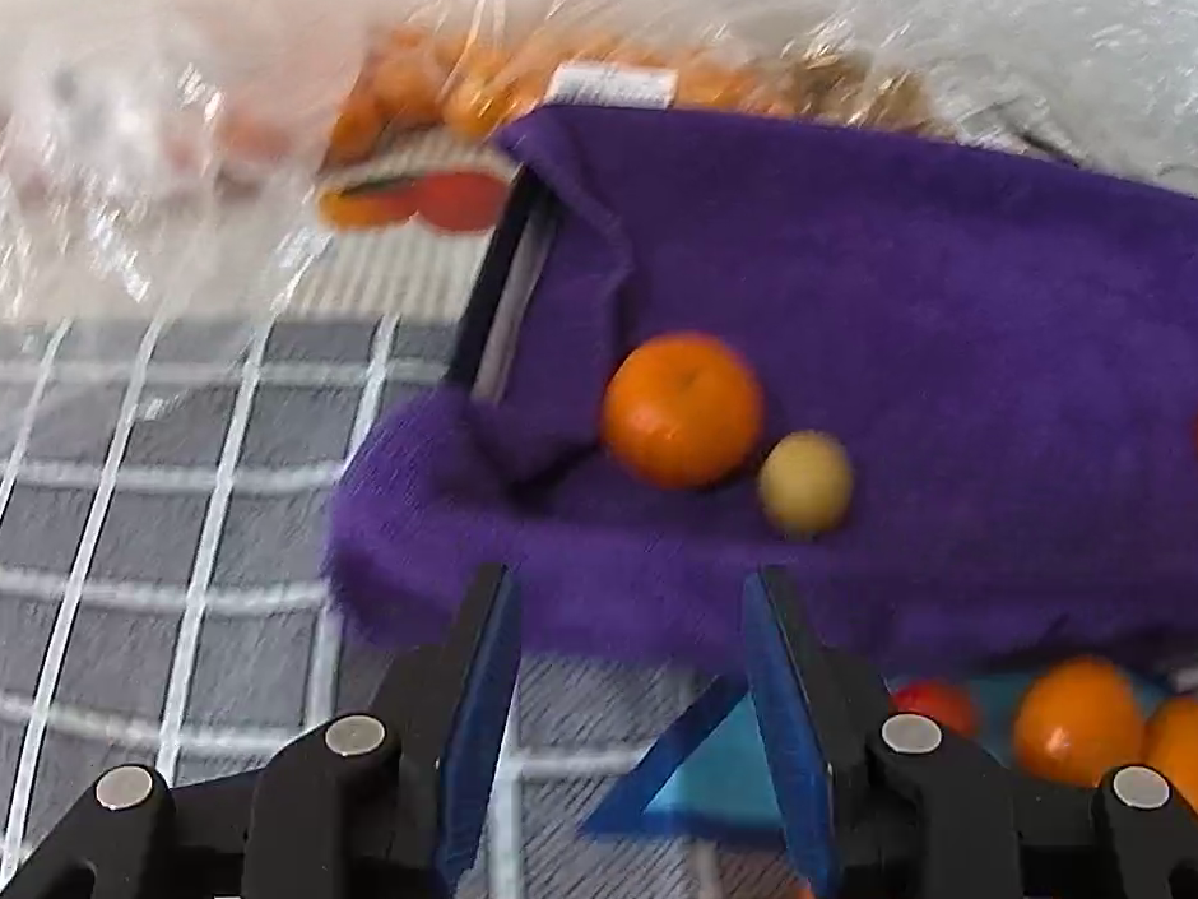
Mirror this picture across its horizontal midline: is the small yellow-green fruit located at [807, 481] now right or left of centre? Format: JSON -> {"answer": "right"}
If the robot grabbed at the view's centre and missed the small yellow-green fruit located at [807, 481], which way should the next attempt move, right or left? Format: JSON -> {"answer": "right"}
